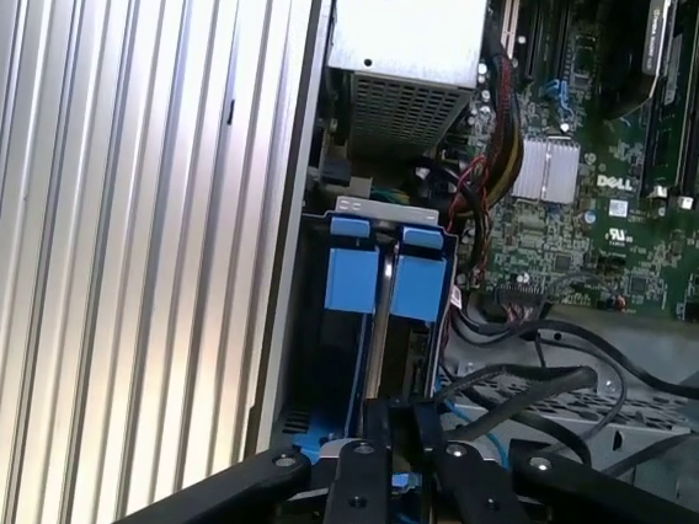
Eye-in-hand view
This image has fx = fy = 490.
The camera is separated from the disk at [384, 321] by 21.1 cm.
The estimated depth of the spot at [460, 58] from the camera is 20.1 cm.
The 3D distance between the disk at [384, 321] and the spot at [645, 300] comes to 24.4 cm.
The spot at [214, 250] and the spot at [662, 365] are 34.5 cm apart.
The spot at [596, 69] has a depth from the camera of 34.8 cm.
